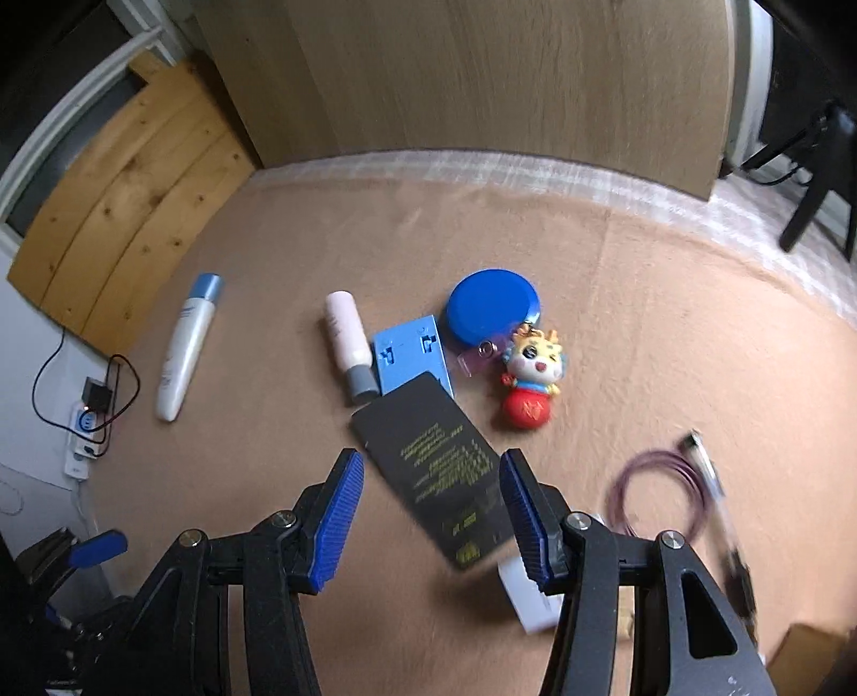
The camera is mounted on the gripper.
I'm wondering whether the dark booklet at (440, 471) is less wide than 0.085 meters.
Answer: yes
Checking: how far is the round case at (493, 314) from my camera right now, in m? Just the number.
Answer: 0.164
